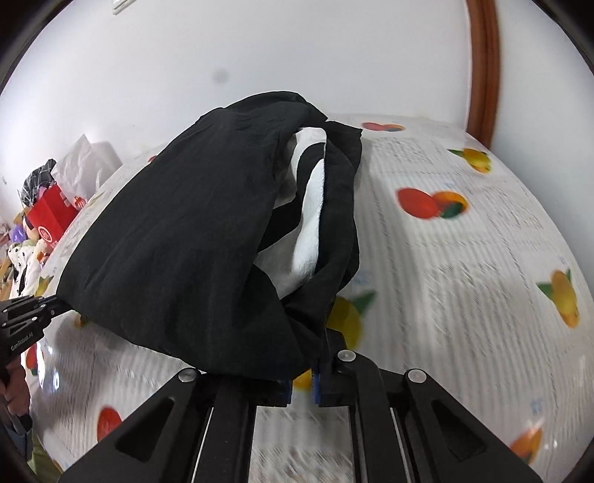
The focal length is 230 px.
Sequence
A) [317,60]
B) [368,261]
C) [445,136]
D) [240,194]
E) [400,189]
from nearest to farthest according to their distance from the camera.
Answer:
1. [240,194]
2. [368,261]
3. [400,189]
4. [445,136]
5. [317,60]

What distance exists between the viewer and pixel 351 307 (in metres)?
0.143

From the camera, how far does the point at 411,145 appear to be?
0.288m

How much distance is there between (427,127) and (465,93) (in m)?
0.251

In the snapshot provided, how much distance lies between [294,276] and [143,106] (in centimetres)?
64.9

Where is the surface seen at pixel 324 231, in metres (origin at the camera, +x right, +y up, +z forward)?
(0.013, 0.010, 0.123)

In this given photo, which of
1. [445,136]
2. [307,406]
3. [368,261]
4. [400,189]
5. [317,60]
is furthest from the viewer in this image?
[317,60]

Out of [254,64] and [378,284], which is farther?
[254,64]

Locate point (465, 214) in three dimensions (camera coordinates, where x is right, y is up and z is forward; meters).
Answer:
(0.162, 0.034, 0.180)

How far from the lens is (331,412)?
101 mm

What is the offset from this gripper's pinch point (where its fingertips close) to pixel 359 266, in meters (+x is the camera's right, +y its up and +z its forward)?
(0.043, 0.024, 0.034)

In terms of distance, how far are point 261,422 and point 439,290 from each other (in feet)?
0.465

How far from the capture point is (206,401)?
0.063 m

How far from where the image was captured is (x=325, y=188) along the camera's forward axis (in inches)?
5.27

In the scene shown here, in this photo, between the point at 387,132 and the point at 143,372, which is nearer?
the point at 143,372

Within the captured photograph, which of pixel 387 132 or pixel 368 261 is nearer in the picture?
pixel 368 261

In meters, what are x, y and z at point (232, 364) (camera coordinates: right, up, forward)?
(-0.023, -0.040, 0.070)

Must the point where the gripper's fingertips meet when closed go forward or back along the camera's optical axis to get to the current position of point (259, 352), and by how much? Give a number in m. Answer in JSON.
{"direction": "back", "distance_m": 0.056}

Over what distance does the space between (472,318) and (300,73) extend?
527mm

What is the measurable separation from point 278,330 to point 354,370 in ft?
0.102

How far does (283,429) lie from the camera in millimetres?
97

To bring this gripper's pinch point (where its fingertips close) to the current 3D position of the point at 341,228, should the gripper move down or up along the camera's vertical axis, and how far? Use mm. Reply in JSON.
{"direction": "up", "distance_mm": 48}

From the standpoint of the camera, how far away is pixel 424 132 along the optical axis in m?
0.321

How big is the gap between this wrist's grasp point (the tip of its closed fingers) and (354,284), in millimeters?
46

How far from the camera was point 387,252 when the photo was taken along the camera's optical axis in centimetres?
16.7

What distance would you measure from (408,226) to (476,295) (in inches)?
3.29

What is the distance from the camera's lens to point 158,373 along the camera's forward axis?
0.405 feet
